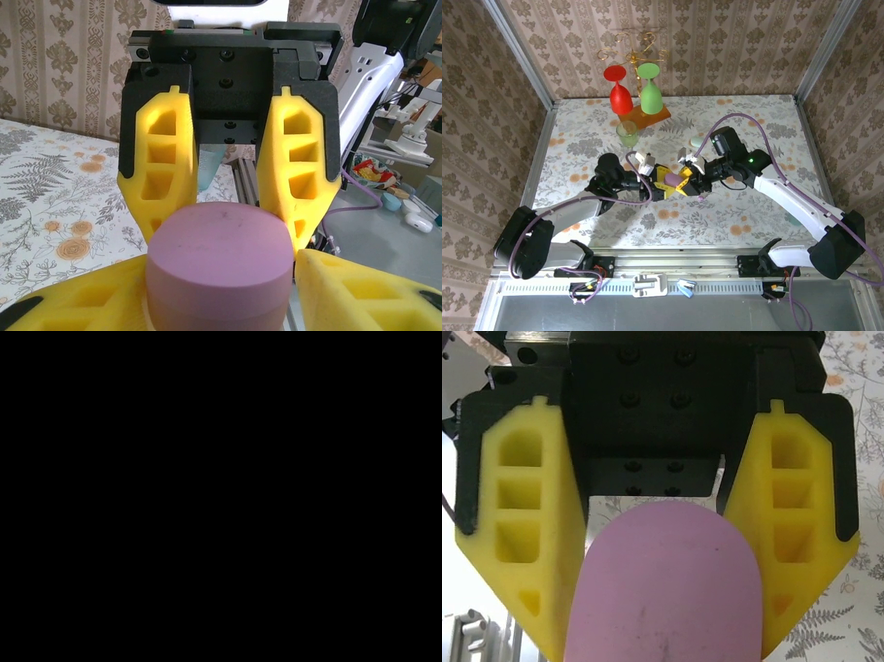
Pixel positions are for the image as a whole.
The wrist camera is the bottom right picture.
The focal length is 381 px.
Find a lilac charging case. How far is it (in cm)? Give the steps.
Position in the image: (664, 640)
Edges: (568, 636), (761, 641)
Apparent span = sqrt((761 - 568)^2 + (641 - 636)^2) = 193 px
Actual span ≈ 3.9 cm
Depth = focal length * actual span / apparent span = 381 * 3.9 / 193 = 7.7 cm
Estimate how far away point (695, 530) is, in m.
0.082
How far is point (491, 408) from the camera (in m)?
0.094
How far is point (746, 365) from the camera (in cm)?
10.7
